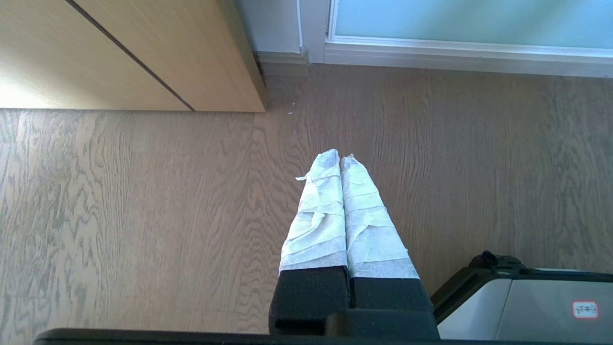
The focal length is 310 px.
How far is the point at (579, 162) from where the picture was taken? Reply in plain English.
The estimated depth of the point at (579, 162) from the camera is 26.8 inches.
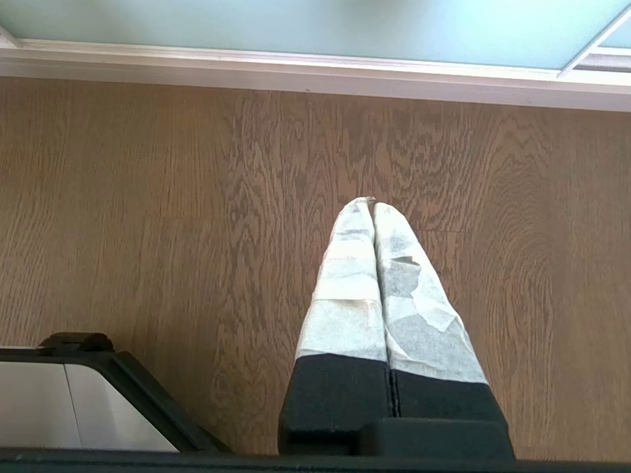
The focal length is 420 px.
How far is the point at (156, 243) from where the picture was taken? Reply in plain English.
The estimated depth of the point at (156, 243) from the camera is 26.7 inches.
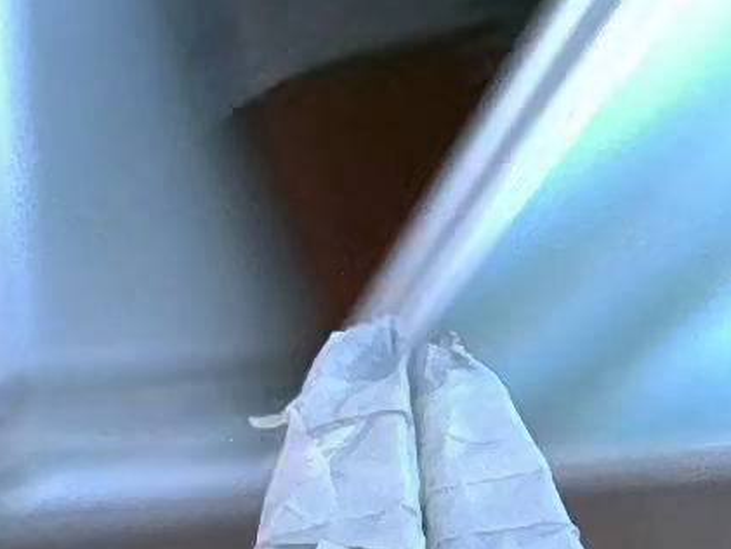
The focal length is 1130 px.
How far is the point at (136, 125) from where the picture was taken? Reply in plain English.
The estimated depth of the point at (136, 125) from the camera is 35.9 inches.
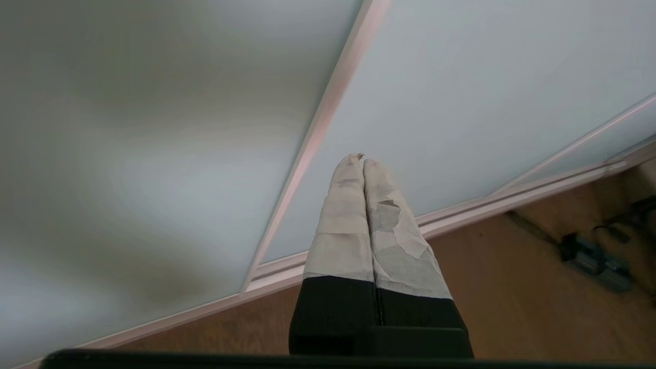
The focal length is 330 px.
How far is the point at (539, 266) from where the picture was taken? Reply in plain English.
The estimated depth of the point at (539, 266) from the camera is 33.5 inches.
